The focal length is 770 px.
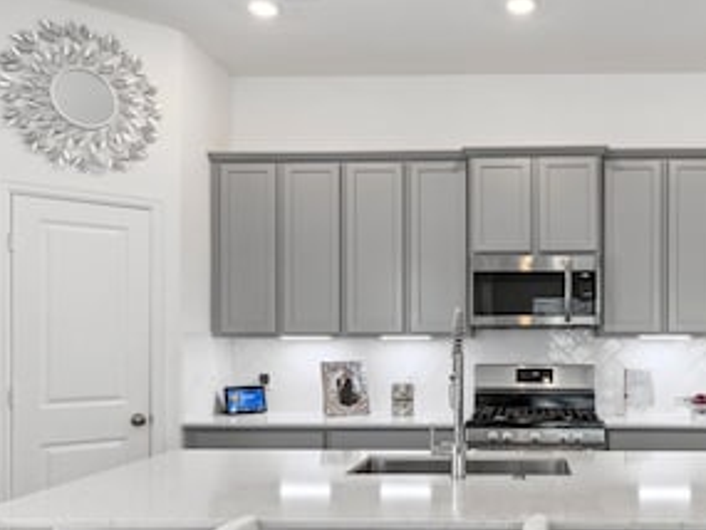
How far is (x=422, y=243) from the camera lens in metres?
4.61

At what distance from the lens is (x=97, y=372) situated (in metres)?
4.17

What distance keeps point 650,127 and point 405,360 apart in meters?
2.10

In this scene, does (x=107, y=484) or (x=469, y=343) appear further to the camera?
(x=469, y=343)

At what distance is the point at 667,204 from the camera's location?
4.28 meters

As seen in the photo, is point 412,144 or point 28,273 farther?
point 412,144

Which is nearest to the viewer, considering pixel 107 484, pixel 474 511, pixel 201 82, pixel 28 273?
pixel 474 511

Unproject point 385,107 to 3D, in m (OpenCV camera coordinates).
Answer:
(0.23, -0.97, 5.04)

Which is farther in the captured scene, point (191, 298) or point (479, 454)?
point (191, 298)

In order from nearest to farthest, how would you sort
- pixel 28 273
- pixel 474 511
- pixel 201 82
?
pixel 474 511 < pixel 28 273 < pixel 201 82

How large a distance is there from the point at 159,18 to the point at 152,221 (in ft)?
3.39

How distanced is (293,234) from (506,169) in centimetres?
131

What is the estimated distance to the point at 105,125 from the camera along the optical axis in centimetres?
430

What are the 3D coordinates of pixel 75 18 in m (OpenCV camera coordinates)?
(-1.30, -1.18, 4.28)

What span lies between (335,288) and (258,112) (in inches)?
50.7

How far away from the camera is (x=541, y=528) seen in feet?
5.30

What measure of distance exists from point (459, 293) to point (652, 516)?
2.89m

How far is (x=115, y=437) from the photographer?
13.7 feet

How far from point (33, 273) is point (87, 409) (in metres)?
0.70

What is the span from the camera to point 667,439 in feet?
12.9

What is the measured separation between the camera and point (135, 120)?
4.38m

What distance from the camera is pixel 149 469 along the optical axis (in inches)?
103

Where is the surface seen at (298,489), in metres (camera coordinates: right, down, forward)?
(-0.14, 0.63, 2.18)
